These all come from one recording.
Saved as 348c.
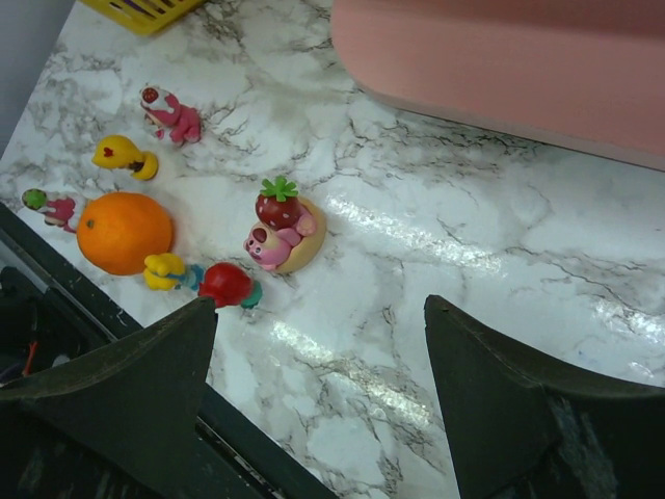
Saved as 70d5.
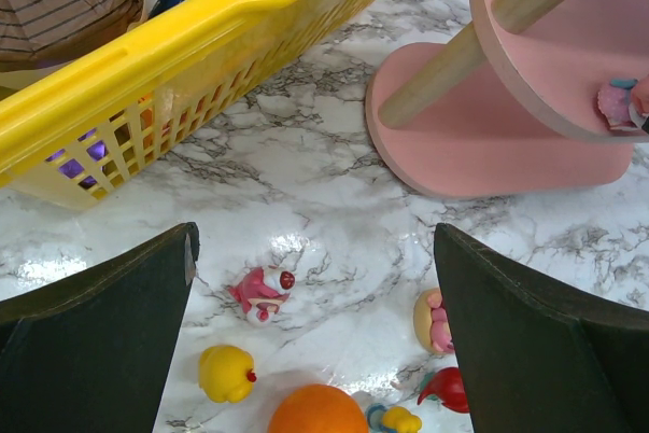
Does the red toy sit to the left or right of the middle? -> Right
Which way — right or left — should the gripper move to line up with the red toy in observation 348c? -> Left
